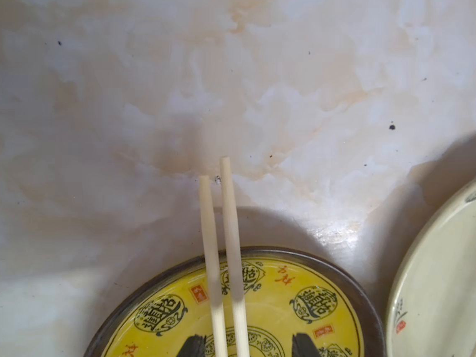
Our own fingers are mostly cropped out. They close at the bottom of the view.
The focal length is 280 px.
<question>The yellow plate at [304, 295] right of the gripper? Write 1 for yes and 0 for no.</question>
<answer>1</answer>
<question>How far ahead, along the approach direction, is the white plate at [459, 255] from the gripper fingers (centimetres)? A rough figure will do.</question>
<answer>6 cm in the pointing direction.</answer>
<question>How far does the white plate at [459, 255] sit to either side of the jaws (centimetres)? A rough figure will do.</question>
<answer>From here, 12 cm to the right.</answer>
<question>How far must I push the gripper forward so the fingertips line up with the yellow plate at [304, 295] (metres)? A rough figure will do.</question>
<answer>0.04 m ahead.</answer>
